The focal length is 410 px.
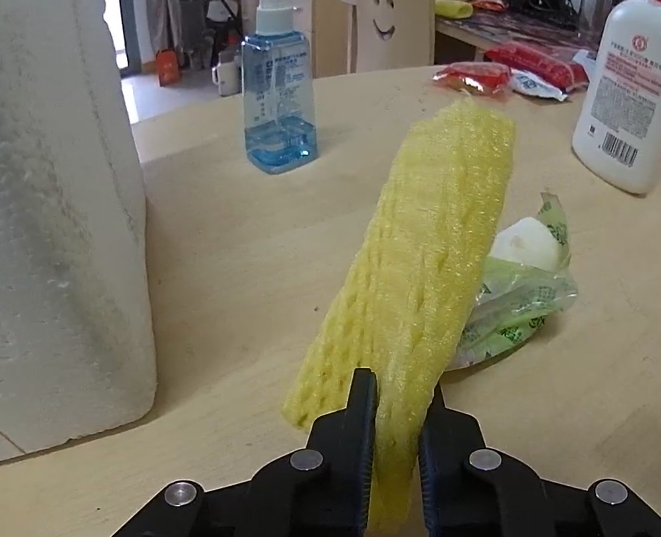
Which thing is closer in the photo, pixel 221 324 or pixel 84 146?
pixel 84 146

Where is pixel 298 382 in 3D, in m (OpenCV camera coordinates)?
(-0.010, 0.034, 0.119)

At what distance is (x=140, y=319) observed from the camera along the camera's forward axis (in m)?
0.150

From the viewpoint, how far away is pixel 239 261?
0.665 ft

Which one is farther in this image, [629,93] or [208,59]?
[208,59]

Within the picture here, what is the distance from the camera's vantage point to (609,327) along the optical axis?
0.534 ft

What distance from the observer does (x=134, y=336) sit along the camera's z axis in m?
0.133

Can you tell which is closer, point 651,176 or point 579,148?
point 651,176

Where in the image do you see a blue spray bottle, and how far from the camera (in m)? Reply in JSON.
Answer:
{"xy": [278, 103], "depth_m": 0.235}

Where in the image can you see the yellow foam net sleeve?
(424, 263)

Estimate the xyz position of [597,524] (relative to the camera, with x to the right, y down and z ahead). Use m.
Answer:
(0.045, 0.046, 0.051)

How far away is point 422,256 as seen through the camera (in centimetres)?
11.1

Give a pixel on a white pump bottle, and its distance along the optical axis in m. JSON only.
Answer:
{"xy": [635, 89], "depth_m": 0.204}

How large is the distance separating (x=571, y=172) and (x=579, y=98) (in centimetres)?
21.5

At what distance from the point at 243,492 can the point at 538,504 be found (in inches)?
2.29

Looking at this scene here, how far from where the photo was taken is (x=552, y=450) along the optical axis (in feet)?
0.409

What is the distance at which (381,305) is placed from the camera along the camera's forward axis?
0.383 ft

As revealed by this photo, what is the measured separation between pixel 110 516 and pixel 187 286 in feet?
0.367

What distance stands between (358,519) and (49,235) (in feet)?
0.305

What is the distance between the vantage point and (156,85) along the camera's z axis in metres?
2.644
